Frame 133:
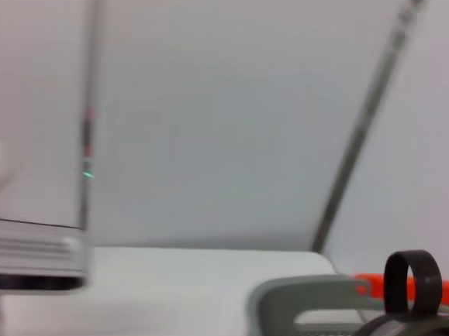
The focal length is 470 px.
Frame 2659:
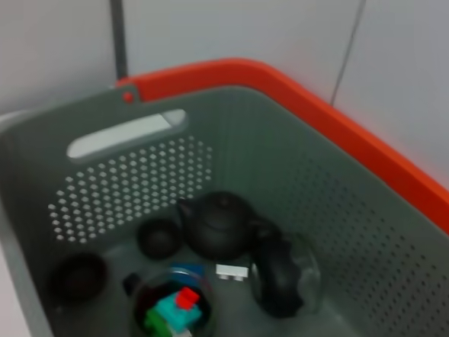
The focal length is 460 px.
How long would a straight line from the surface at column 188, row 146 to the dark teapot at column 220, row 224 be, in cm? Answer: 8.3 cm
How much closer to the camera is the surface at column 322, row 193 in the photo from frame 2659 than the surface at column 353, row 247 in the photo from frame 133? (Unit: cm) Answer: 35.2 cm
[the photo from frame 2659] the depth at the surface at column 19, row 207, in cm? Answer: 35.7 cm
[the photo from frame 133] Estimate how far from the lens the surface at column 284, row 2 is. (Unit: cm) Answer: 57.5 cm
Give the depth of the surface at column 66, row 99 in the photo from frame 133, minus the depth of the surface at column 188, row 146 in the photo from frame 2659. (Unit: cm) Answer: 15.9 cm
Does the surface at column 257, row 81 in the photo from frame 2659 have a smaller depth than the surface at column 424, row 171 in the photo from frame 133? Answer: Yes
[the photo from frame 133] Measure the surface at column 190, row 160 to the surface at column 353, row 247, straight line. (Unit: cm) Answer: 30.8 cm
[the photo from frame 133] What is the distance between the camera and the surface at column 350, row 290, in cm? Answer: 44.5 cm
